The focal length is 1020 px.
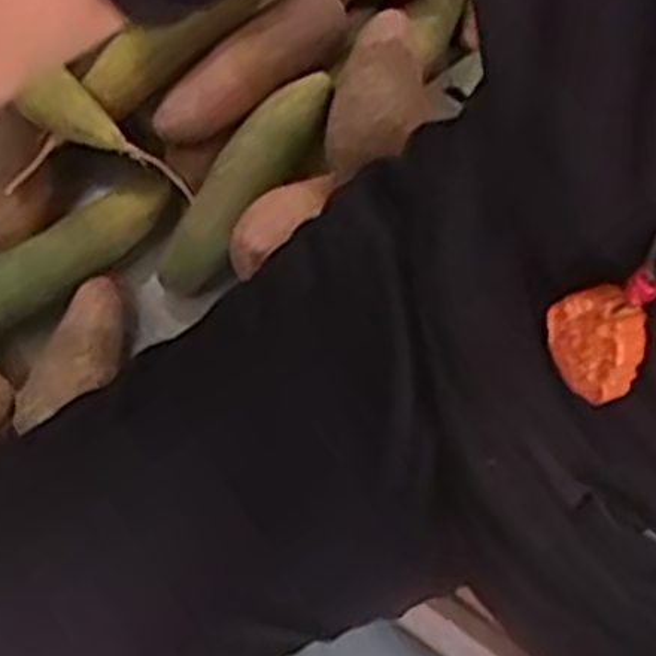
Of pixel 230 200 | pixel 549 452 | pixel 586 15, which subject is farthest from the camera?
pixel 230 200

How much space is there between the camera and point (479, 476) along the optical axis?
0.407m

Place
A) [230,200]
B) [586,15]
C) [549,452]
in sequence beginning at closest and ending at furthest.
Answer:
1. [586,15]
2. [549,452]
3. [230,200]

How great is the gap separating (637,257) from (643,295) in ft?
0.036

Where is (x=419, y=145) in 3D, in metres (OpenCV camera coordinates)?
(0.042, -0.085, 0.500)

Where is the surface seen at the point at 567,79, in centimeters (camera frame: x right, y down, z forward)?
(6.4, -6.6, 29.2)

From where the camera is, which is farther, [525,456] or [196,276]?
[196,276]

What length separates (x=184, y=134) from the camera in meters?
0.838

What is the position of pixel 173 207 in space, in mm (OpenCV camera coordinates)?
(-132, -100, 873)

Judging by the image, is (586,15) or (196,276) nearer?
(586,15)

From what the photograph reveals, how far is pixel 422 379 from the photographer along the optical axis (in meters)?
0.412

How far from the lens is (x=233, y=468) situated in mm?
391

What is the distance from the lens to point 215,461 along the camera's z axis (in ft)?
1.277

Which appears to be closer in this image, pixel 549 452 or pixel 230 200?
pixel 549 452

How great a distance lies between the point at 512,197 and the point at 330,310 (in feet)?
0.305

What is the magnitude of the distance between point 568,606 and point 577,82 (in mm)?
216

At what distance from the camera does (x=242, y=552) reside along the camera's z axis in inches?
15.20

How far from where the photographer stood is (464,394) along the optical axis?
399 millimetres

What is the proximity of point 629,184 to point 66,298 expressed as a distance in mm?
629

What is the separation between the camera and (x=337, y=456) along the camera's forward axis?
0.409m

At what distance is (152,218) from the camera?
2.838 ft

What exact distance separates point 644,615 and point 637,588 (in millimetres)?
12

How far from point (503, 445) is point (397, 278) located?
0.266 feet
